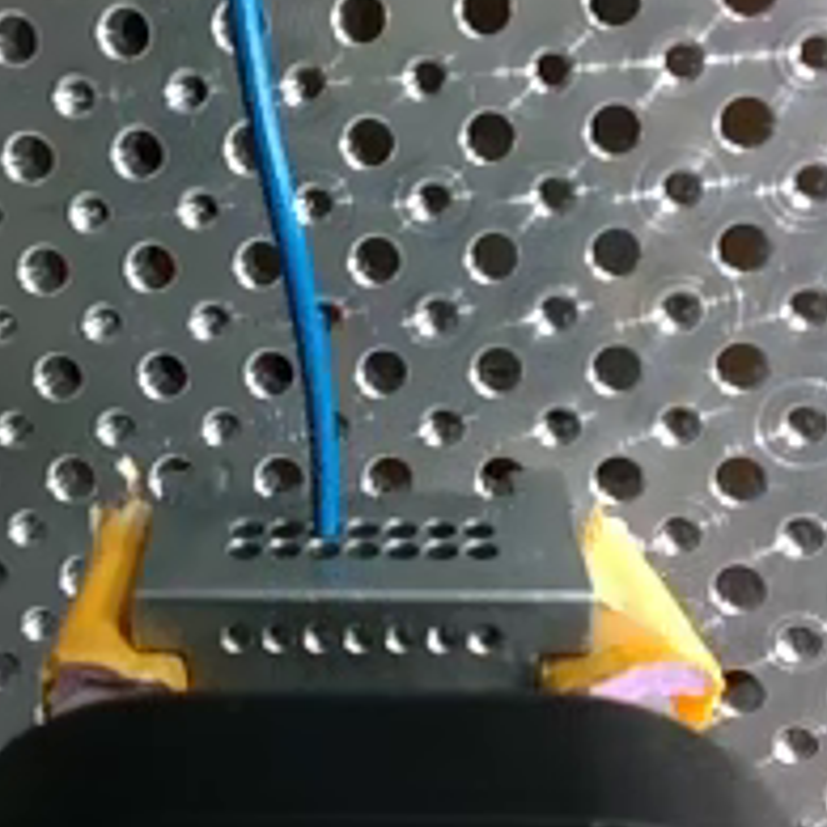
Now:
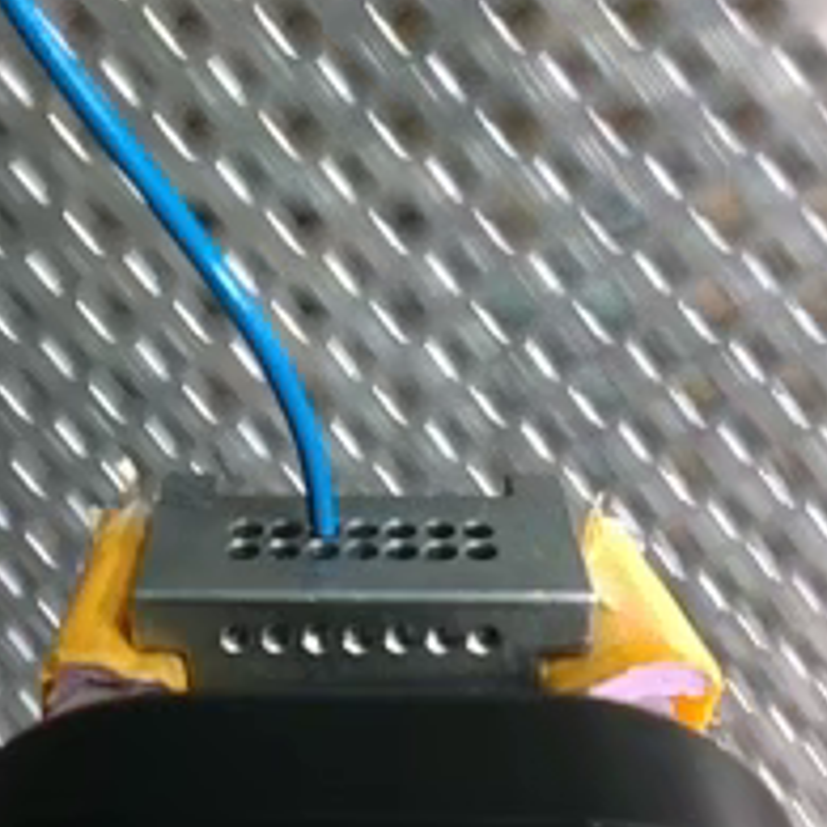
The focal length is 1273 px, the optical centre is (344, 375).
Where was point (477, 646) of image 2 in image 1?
moved
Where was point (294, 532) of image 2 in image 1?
on the gripper
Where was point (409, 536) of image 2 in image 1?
on the gripper
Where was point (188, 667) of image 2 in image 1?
moved
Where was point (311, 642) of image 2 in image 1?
moved
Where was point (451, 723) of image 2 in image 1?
on the gripper
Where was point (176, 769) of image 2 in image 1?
on the gripper
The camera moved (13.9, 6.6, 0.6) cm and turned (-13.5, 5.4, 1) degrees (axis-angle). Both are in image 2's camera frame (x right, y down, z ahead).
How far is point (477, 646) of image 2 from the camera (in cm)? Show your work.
Same point in image 1: it moved, so can't triangulate
Depth ≈ 11.6 cm
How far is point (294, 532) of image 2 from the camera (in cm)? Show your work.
Same point in image 1: it moves with the camera, so can't triangulate
Depth ≈ 12.4 cm
